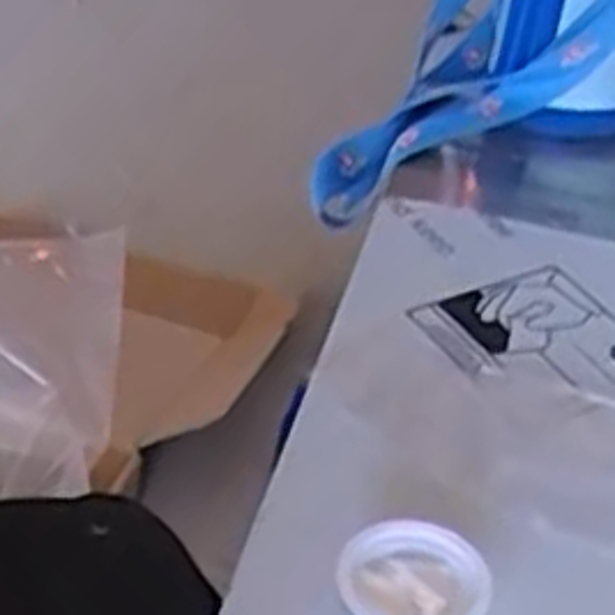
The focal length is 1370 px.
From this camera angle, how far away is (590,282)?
27.16 inches

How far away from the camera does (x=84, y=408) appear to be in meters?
1.096

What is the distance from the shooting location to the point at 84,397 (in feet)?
3.613

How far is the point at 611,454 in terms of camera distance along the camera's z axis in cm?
59.8

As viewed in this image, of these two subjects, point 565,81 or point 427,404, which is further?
point 565,81

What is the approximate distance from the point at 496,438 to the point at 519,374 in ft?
0.164

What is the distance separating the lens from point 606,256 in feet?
2.314

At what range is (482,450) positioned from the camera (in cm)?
58.6

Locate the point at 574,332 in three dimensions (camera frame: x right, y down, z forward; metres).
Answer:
(0.125, 0.012, 0.659)

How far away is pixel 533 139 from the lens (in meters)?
0.798

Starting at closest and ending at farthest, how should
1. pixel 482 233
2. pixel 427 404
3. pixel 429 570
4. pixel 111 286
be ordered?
1. pixel 429 570
2. pixel 427 404
3. pixel 482 233
4. pixel 111 286

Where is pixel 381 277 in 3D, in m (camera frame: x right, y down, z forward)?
(0.036, -0.014, 0.681)

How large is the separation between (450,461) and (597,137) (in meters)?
0.301

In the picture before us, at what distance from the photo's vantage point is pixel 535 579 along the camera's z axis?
0.534 m

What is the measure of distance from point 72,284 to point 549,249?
585 mm

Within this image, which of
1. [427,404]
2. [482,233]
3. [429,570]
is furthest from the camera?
[482,233]

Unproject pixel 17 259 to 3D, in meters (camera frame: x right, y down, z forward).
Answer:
(-0.254, -0.042, 1.182)

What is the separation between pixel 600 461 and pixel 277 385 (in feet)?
2.084

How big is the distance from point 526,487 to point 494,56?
13.22 inches

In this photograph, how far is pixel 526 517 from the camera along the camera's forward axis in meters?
0.560

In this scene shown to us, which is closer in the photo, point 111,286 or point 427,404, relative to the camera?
point 427,404

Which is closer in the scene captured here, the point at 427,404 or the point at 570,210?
the point at 427,404
